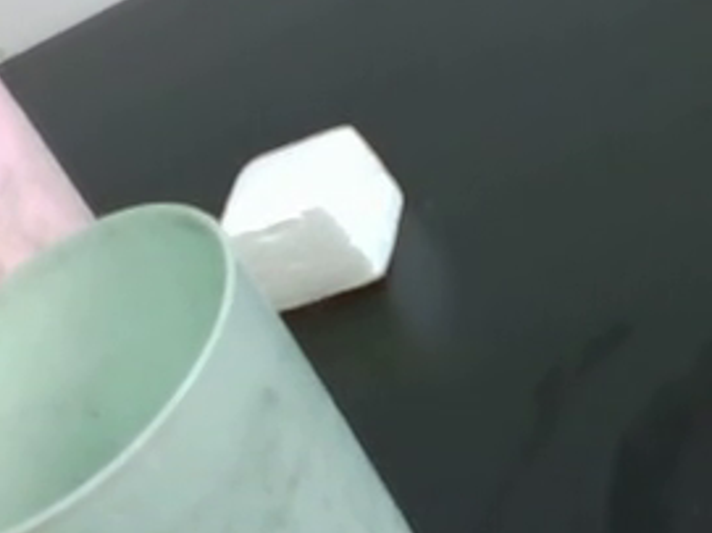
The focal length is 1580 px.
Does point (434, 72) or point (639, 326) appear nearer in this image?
point (639, 326)

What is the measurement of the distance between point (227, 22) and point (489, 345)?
22.6 cm

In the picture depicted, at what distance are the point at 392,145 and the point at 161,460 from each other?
0.192 meters

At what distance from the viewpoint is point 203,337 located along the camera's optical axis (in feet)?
1.019

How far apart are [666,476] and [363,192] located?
0.126m

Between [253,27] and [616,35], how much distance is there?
6.20 inches

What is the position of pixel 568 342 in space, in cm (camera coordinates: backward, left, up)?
(-33.7, -4.5, -1.6)

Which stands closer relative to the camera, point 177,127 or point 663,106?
point 663,106

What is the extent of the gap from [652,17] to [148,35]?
0.225 m

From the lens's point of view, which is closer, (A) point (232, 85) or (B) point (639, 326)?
(B) point (639, 326)

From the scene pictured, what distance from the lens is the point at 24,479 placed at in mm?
313

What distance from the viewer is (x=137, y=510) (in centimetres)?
25.4

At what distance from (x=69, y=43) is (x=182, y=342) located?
31.4cm

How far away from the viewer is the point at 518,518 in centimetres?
31.1

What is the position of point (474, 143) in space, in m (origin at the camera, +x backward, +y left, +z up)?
(-0.407, -0.030, 0.032)

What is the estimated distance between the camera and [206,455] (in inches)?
10.17

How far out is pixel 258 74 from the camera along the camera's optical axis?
1.646 feet

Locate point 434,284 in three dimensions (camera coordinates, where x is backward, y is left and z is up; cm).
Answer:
(-37.6, -1.9, -0.4)

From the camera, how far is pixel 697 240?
33.4 centimetres

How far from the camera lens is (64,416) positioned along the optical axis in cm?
32.0

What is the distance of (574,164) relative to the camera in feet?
1.233
